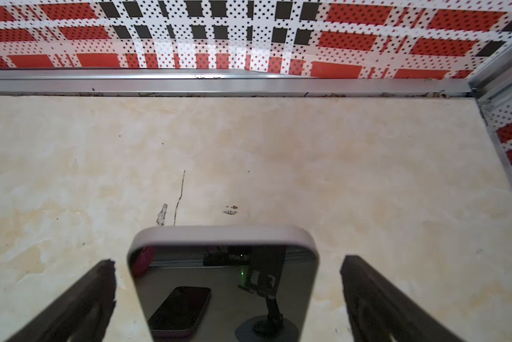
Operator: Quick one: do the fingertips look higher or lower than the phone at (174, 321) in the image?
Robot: Higher.
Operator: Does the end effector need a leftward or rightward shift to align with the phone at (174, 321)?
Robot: Left.
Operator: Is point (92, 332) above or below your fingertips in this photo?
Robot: Below.
